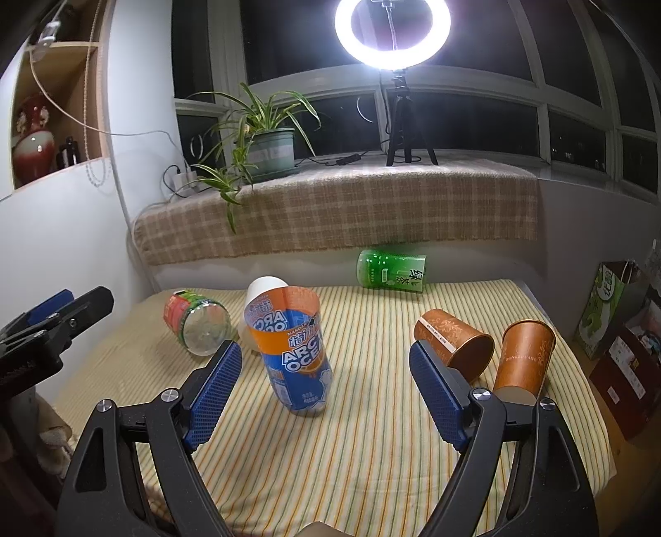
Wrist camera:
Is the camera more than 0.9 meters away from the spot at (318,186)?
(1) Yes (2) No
2
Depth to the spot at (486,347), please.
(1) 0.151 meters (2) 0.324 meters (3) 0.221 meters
3
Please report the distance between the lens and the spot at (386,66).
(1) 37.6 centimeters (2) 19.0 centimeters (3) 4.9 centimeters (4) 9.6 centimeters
1
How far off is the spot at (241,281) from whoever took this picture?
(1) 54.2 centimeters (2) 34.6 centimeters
1
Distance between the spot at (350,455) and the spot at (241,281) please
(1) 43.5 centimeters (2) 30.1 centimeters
1
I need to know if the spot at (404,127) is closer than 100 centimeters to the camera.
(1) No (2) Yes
2
